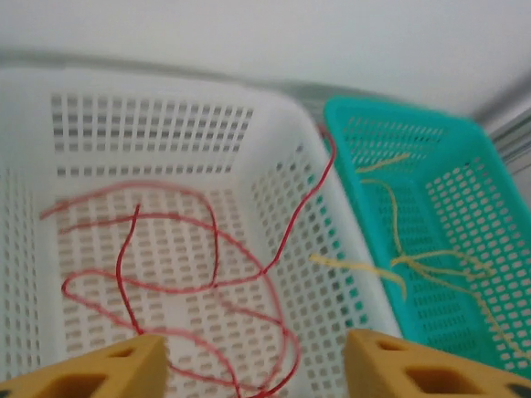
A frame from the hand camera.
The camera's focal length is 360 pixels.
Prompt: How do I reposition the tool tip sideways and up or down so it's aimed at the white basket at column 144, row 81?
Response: left: 0.082 metres, up: 0.046 metres

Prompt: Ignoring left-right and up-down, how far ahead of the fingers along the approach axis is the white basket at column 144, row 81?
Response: ~0.219 metres

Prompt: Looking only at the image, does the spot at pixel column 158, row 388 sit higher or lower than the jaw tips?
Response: lower

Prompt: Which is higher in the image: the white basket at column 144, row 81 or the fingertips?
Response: the white basket at column 144, row 81

